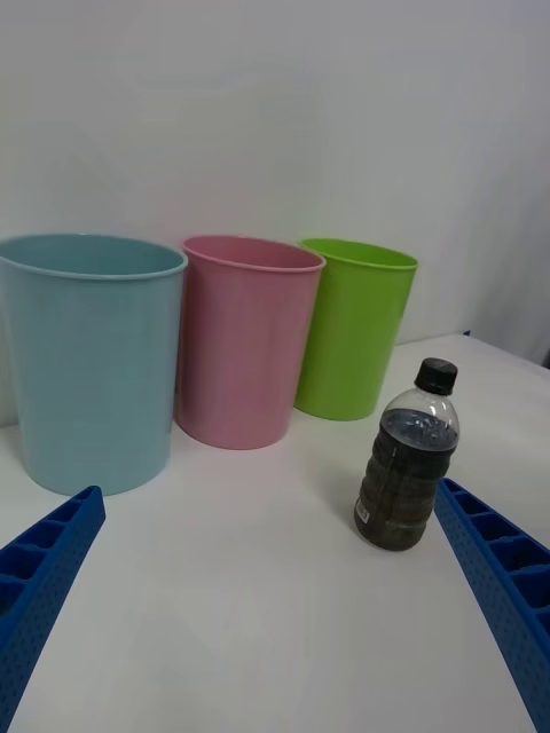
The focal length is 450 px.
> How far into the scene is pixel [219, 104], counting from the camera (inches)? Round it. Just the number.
20
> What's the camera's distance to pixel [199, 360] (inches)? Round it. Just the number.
19
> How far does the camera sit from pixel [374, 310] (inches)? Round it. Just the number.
22
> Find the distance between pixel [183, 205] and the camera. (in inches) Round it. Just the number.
21
